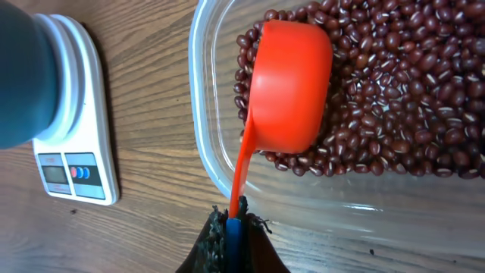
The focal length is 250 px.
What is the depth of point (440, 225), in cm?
13.4
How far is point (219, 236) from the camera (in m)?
0.072
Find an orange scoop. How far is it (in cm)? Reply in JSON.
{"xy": [293, 59], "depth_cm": 10.2}
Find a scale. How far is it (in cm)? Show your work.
Location: (71, 145)
Edges: (54, 15), (80, 200)
Size in pixels = sqrt((80 - 54)^2 + (200 - 15)^2) = 187 px
Physical size: about 21.2 cm
Depth = focal length * physical size / size in pixels = 250 * 21.2 / 187 = 28.3 cm
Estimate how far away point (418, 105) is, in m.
0.118
